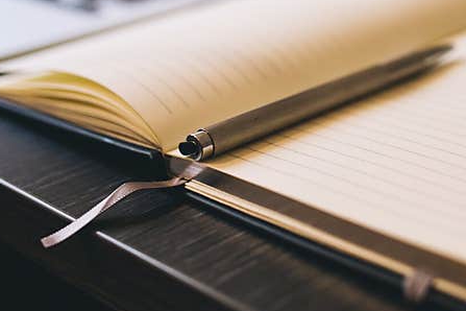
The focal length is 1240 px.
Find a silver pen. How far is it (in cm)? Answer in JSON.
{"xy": [305, 103], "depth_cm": 42.5}
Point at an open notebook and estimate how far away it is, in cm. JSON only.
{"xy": [411, 140], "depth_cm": 40.8}
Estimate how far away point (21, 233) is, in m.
0.398
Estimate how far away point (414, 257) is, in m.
0.342
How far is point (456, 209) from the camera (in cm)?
35.8
